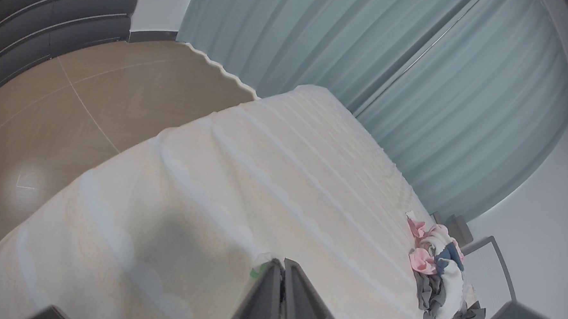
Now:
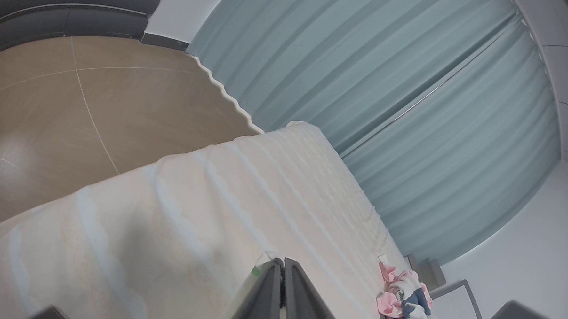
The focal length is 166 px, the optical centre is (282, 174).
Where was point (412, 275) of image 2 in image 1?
[442, 229]
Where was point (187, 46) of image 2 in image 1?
[176, 34]
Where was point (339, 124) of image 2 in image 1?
[347, 83]
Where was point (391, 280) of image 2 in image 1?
[421, 236]
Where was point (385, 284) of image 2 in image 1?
[415, 241]
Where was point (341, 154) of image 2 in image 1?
[354, 112]
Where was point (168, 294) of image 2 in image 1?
[183, 262]
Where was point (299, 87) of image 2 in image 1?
[299, 51]
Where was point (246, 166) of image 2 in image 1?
[255, 126]
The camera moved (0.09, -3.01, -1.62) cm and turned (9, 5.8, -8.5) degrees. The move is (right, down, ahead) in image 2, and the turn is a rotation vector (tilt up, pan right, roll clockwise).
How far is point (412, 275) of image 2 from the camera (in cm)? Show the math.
In image 1: (442, 229)
Lens distortion: too large to triangulate
Depth ≈ 42.0 cm
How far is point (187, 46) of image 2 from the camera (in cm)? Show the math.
In image 1: (176, 34)
Lens distortion: too large to triangulate
Depth ≈ 125.2 cm
